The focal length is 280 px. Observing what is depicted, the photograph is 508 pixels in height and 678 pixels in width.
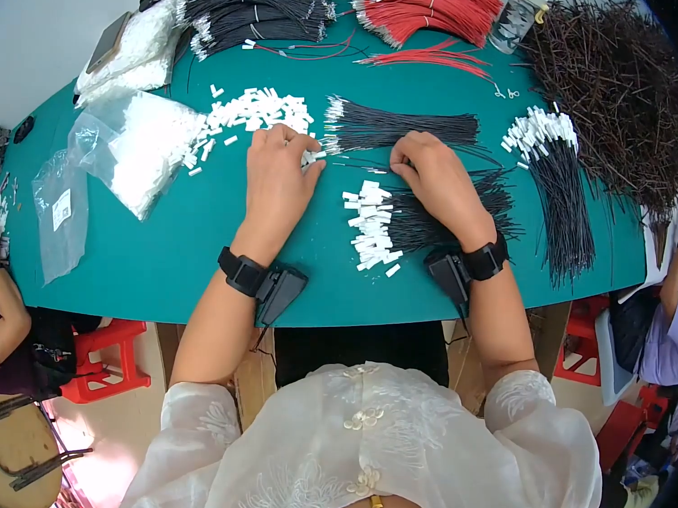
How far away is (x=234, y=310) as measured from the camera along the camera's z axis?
285 millimetres

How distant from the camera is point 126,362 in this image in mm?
898

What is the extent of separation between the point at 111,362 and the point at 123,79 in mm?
1449

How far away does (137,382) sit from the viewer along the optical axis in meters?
0.929

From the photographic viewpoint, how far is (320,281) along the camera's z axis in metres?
0.343

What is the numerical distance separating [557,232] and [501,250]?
187mm

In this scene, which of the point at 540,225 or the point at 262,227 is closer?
the point at 262,227

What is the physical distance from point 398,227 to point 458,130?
0.180 metres

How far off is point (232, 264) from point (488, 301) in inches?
11.25

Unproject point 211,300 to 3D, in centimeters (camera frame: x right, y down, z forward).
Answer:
(-14.0, 5.2, 28.3)

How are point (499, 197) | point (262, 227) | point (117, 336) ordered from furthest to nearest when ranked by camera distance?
point (117, 336) → point (499, 197) → point (262, 227)

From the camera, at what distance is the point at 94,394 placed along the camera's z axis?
667mm

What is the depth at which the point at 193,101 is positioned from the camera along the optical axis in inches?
13.91

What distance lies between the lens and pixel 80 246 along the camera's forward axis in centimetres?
31.4

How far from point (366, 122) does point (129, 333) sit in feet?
3.980

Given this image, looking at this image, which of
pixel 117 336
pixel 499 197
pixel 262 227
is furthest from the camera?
pixel 117 336

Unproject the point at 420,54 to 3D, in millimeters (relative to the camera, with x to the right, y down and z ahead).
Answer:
(148, -330, 363)

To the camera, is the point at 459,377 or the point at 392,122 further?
the point at 459,377

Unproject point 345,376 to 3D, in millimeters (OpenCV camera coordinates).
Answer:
(11, 155, 328)

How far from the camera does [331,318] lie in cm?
35.2

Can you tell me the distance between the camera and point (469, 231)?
10.60 inches

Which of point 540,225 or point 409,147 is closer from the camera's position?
point 409,147

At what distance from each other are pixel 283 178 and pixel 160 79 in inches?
13.31
